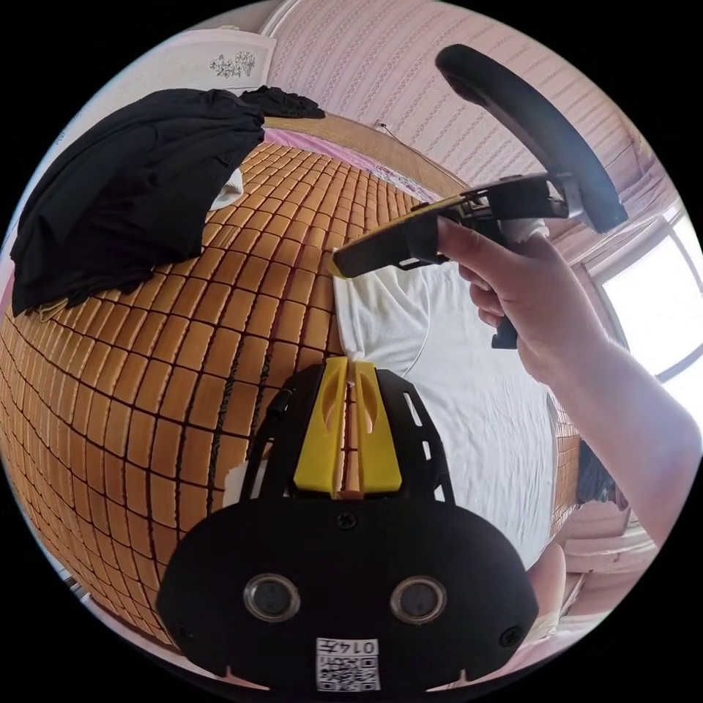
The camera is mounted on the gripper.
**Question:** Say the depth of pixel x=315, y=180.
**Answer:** 11 inches

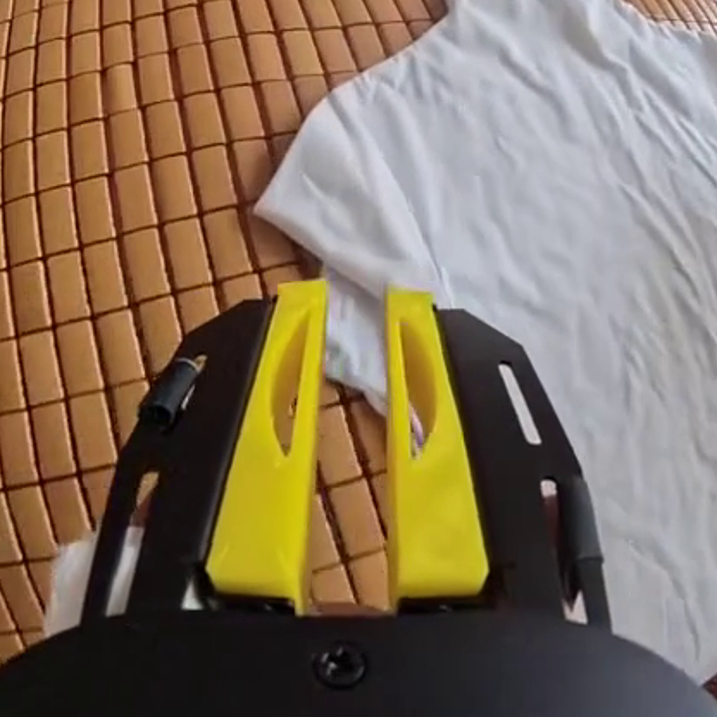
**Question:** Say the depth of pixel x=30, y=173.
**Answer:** 9 inches

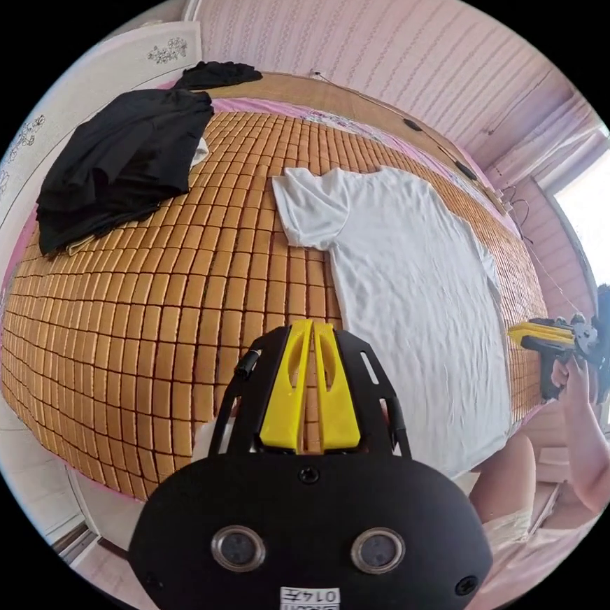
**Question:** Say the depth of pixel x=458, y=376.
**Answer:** 10 inches

